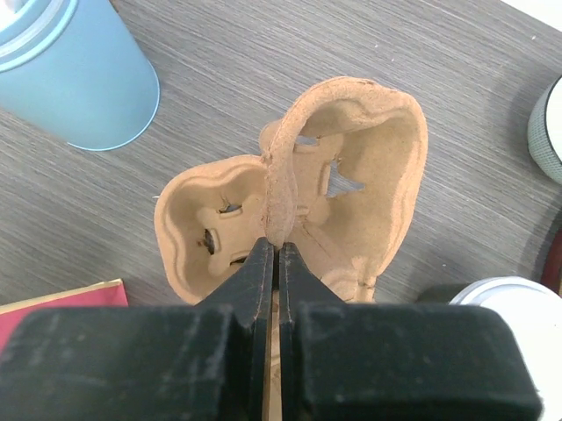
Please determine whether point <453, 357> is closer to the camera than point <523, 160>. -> yes
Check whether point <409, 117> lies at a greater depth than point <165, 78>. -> no
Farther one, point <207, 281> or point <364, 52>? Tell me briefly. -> I think point <364, 52>.
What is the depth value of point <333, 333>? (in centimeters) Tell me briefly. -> The camera is 3 cm from point <333, 333>.
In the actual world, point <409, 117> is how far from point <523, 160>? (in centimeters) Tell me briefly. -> ~24 cm
